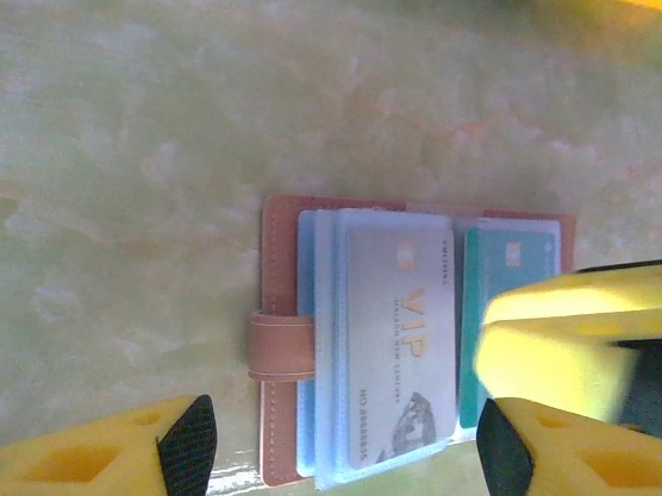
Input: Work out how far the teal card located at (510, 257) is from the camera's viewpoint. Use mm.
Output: 207 mm
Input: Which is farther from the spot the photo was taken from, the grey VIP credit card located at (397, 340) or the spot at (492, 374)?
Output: the grey VIP credit card located at (397, 340)
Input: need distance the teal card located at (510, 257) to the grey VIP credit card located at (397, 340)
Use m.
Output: 0.070 m
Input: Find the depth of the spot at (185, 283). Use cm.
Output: 15.7 cm
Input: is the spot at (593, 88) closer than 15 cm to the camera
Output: no
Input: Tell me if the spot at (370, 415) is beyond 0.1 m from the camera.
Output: yes
